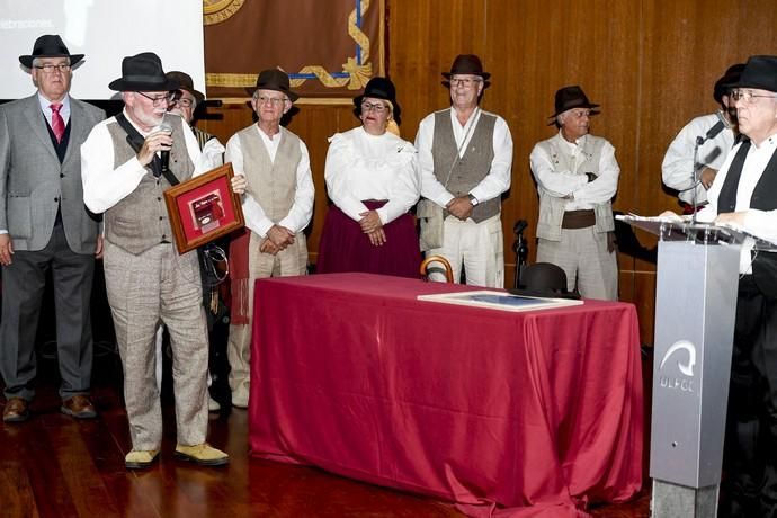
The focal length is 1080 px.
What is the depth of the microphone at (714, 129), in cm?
326.4
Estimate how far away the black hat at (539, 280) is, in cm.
401.6
